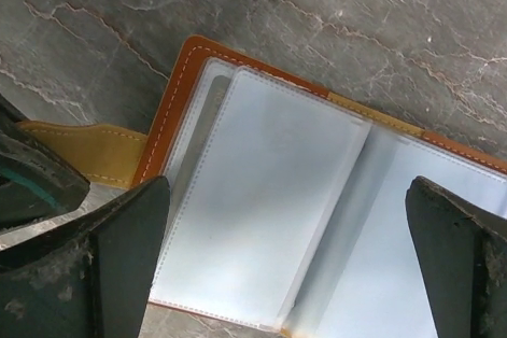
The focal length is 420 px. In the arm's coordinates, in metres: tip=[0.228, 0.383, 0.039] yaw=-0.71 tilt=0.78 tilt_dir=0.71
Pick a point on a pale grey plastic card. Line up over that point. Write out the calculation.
Pale grey plastic card: pixel (280, 152)
Spot straight below the gripper: (280, 179)
Error right in the image ~ 0.000 m
Error up in the image ~ 0.011 m
Image right, in the arm's axes = (cos(yaw), sin(yaw)) = (cos(-0.71), sin(-0.71)) = (0.758, -0.652)
Image up, in the arm's axes = (-sin(yaw), cos(yaw)) = (0.652, 0.758)
Move = error right * image right + error up * image up = 0.000 * (0.758, -0.652) + 0.011 * (0.652, 0.758) = (0.007, 0.008) m
New position = tip + move = (0.228, 0.383) + (0.007, 0.008) = (0.235, 0.391) m
Distance to move = sqrt(0.007**2 + 0.008**2) = 0.011 m
Already lined up (within 0.02 m)? 0.011 < 0.02, so yes
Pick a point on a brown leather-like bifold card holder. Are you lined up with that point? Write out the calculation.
Brown leather-like bifold card holder: pixel (287, 238)
Spot straight below the gripper: (280, 179)
Error right in the image ~ 0.002 m
Error up in the image ~ -0.024 m
Image right, in the arm's axes = (cos(yaw), sin(yaw)) = (cos(-0.71), sin(-0.71)) = (0.758, -0.652)
Image up, in the arm's axes = (-sin(yaw), cos(yaw)) = (0.652, 0.758)
Move = error right * image right + error up * image up = 0.002 * (0.758, -0.652) + (-0.024) * (0.652, 0.758) = (-0.014, -0.019) m
New position = tip + move = (0.228, 0.383) + (-0.014, -0.019) = (0.214, 0.364) m
Distance to move = sqrt((-0.014)**2 + (-0.019)**2) = 0.024 m
Lined up (within 0.02 m)? 0.024 >= 0.02, so no
